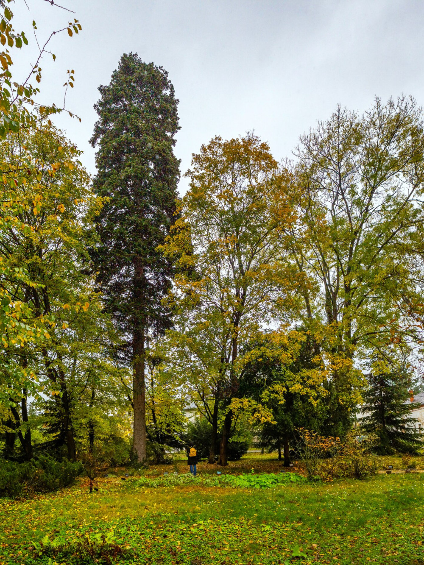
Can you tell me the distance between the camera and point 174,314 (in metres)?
14.1

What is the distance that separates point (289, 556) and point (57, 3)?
7.34 metres

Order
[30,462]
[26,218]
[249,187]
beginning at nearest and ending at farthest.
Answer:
[30,462] < [26,218] < [249,187]

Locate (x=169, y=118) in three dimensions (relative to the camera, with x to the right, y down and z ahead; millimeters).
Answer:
(-2433, -9394, 18531)

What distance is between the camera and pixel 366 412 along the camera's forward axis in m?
20.5

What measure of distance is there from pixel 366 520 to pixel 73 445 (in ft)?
34.9

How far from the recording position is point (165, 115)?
1836 centimetres

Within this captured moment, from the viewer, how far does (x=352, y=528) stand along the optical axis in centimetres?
596

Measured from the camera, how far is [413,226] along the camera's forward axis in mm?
16031

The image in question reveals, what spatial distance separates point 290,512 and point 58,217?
38.4 feet

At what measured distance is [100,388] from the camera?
12578 millimetres

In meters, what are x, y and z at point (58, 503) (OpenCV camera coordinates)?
(-3.74, 5.38, 7.90)

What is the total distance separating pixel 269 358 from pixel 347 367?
150 inches

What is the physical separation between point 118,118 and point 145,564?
1839cm

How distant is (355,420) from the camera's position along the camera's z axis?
16.6 meters

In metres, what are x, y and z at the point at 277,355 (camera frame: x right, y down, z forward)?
(2.57, 2.88, 12.84)

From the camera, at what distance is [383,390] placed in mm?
19469

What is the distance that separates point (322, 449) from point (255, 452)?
71.5 ft

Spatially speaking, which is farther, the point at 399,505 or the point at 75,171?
the point at 75,171

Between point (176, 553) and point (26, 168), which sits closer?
point (26, 168)

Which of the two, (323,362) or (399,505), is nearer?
(399,505)

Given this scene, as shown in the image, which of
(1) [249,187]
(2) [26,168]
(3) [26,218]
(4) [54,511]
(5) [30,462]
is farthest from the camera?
(1) [249,187]

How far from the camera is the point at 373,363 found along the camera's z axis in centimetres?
1491
